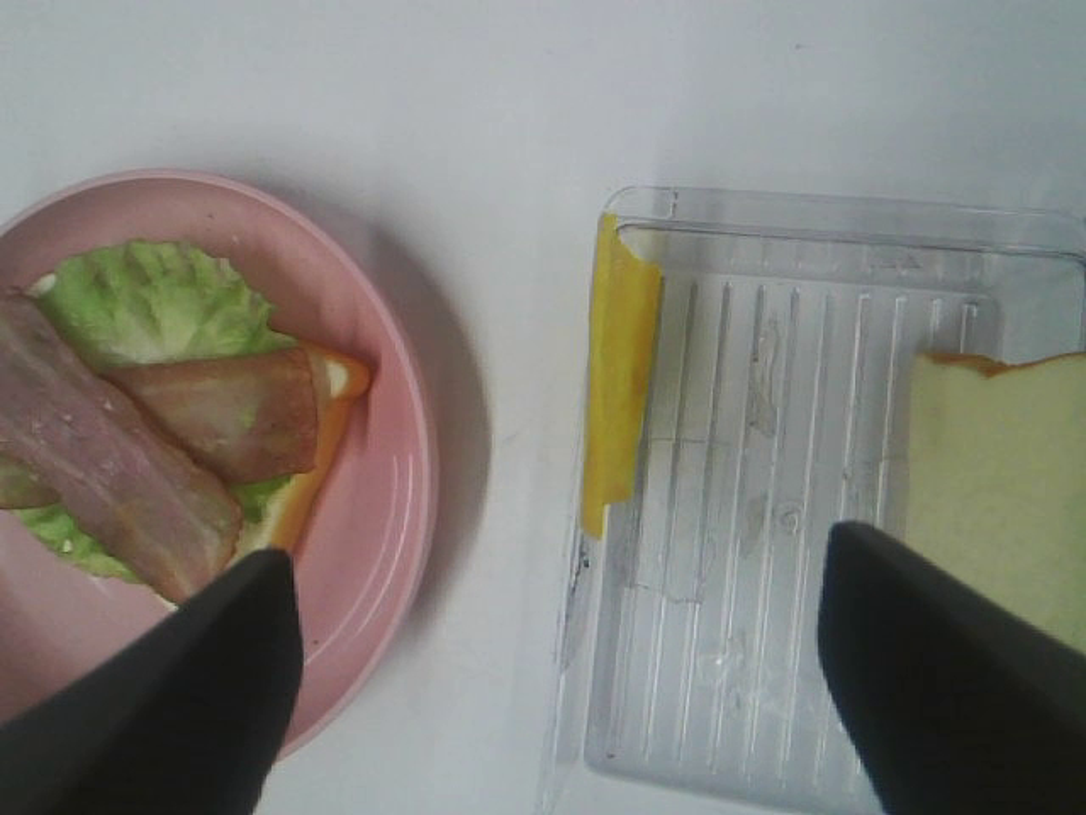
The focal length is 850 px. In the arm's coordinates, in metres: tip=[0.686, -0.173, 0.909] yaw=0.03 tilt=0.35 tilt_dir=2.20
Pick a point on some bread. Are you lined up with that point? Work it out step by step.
Bread: pixel (996, 432)
Where the gripper would land: (628, 437)
Gap right in the picture: about 0.097 m
Gap up in the picture: about 0.009 m
Picture right, in the arm's axes = (cos(yaw), sin(yaw)) = (cos(0.03), sin(0.03)) = (1.000, 0.030)
Picture up, in the arm's axes = (-sin(yaw), cos(yaw)) = (-0.030, 1.000)
Move = gap right * picture right + gap up * picture up = 0.097 * (1.000, 0.030) + 0.009 * (-0.030, 1.000) = (0.097, 0.012) m
Target = tip + move = (0.686, -0.173) + (0.097, 0.012) = (0.783, -0.161) m
Distance to move = sqrt(0.097^2 + 0.012^2) = 0.098 m
Lined up (within 0.02 m)? 0.098 >= 0.02, so no
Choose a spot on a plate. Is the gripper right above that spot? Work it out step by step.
Plate: pixel (360, 556)
Where the gripper would land: (628, 437)
Gap right in the picture: about -0.095 m
Gap up in the picture: about -0.048 m
Picture right, in the arm's axes = (cos(yaw), sin(yaw)) = (cos(0.03), sin(0.03)) = (1.000, 0.030)
Picture up, in the arm's axes = (-sin(yaw), cos(yaw)) = (-0.030, 1.000)
Move = gap right * picture right + gap up * picture up = -0.095 * (1.000, 0.030) + (-0.048) * (-0.030, 1.000) = (-0.094, -0.051) m
Target = tip + move = (0.686, -0.173) + (-0.094, -0.051) = (0.592, -0.224) m
Distance to move = sqrt((-0.094)^2 + (-0.051)^2) = 0.107 m
Lined up (within 0.02 m)? 0.107 >= 0.02, so no
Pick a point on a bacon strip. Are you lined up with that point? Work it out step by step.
Bacon strip: pixel (160, 513)
Where the gripper would land: (628, 437)
Gap right in the picture: about -0.155 m
Gap up in the picture: about -0.029 m
Picture right, in the arm's axes = (cos(yaw), sin(yaw)) = (cos(0.03), sin(0.03)) = (1.000, 0.030)
Picture up, in the arm's axes = (-sin(yaw), cos(yaw)) = (-0.030, 1.000)
Move = gap right * picture right + gap up * picture up = -0.155 * (1.000, 0.030) + (-0.029) * (-0.030, 1.000) = (-0.154, -0.034) m
Target = tip + move = (0.686, -0.173) + (-0.154, -0.034) = (0.532, -0.207) m
Distance to move = sqrt((-0.154)^2 + (-0.034)^2) = 0.158 m
Lined up (within 0.02 m)? 0.158 >= 0.02, so no
